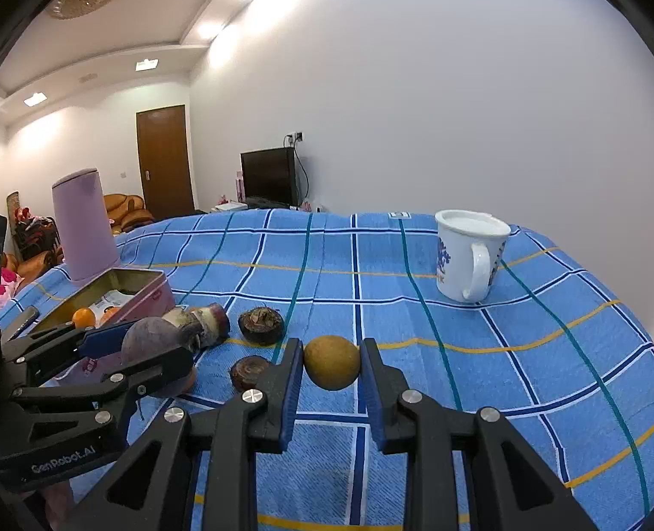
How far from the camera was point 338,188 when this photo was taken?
66.44 inches

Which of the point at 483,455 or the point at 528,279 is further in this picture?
the point at 528,279

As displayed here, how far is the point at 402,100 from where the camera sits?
1.150 meters

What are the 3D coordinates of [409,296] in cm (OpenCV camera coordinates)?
(9.9, 3.6, 30.4)

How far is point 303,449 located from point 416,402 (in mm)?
111

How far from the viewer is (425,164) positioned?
1.197 m

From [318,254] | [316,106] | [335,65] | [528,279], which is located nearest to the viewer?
[528,279]

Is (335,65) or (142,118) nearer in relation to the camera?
(335,65)

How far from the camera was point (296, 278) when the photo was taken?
1.178ft

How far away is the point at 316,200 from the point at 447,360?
69.68 inches

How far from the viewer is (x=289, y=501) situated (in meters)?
0.105

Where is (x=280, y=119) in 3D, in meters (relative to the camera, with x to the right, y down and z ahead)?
(-0.376, -1.195, 1.887)

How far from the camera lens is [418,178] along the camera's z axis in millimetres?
1256

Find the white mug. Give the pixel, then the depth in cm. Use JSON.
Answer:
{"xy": [469, 255], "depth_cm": 26.4}

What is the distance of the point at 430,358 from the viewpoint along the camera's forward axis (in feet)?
0.660

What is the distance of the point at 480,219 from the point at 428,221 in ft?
0.390

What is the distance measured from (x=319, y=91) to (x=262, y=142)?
2.754 ft

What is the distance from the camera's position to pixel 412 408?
69 mm

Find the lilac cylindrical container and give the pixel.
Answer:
(87, 228)
